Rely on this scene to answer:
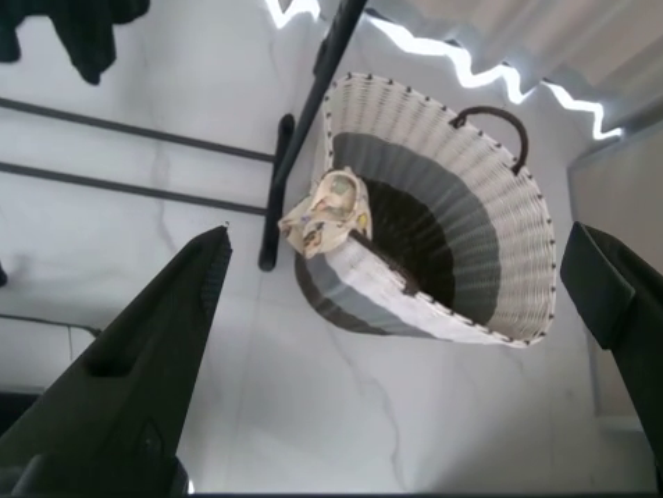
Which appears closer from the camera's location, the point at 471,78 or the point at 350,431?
the point at 350,431

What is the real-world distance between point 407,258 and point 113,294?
641 millimetres

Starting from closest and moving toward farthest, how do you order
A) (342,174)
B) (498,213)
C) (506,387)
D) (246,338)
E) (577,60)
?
(342,174)
(498,213)
(246,338)
(506,387)
(577,60)

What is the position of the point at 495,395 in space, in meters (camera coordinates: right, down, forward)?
(0.418, 0.374, 1.119)

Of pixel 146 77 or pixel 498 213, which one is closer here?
pixel 498 213

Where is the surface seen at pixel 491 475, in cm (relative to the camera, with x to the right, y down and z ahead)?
(38.7, 54.8, 106.0)

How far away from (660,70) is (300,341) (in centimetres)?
134.2

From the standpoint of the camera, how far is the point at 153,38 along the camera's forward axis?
3.692 feet

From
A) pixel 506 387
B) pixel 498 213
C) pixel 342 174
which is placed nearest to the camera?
pixel 342 174

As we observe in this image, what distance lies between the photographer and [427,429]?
1049 mm

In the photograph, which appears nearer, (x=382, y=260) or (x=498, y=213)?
(x=382, y=260)

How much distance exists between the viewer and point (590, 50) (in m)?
1.289

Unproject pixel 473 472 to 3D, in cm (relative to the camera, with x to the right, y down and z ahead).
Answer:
(33.8, 53.4, 104.9)

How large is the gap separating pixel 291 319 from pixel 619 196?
998 millimetres

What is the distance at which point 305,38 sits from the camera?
4.112ft

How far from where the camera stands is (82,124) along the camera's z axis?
1018 millimetres

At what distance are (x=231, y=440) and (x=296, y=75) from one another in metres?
0.904

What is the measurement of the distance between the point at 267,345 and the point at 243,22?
842 mm

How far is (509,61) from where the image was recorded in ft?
4.501

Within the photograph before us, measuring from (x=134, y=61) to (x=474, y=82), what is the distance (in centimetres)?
96.1

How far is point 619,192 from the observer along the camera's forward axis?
1248 millimetres

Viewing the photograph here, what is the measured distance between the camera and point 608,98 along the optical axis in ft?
4.798

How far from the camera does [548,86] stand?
4.802ft
